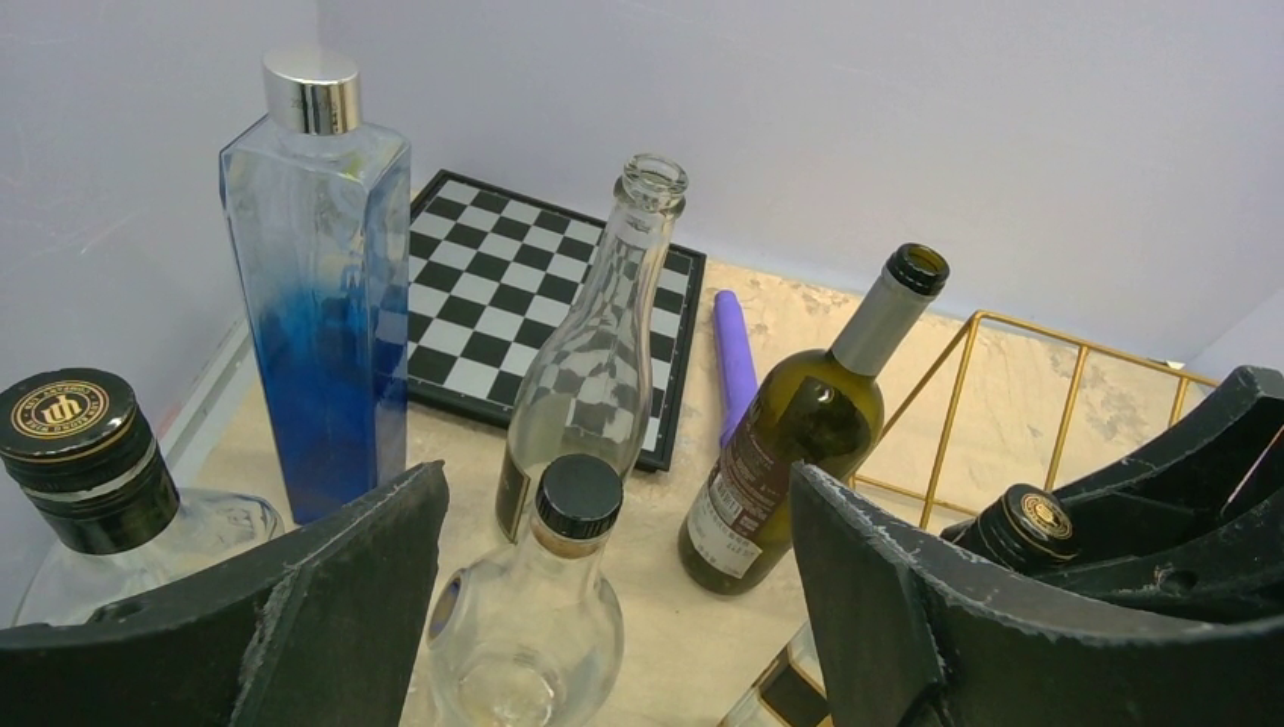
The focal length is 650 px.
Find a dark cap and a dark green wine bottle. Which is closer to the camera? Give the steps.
Dark cap: pixel (916, 264), depth ≈ 30.3 cm
Dark green wine bottle: pixel (813, 417), depth ≈ 35.5 cm
Compare the depths: 30.3 < 35.5
Closer: dark cap
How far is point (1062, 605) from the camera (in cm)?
7.3
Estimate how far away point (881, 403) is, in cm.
36.5
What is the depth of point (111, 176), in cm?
40.3
